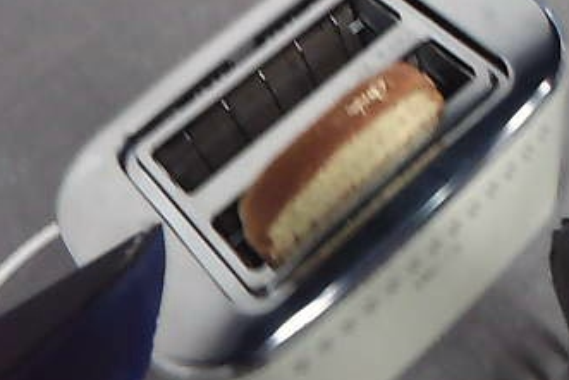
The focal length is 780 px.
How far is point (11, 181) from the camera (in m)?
0.621
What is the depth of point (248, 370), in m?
0.328
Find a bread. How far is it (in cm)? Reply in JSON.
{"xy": [344, 159], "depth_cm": 32.0}
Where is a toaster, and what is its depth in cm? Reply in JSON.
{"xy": [365, 365], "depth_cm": 41.2}
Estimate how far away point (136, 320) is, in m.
0.115
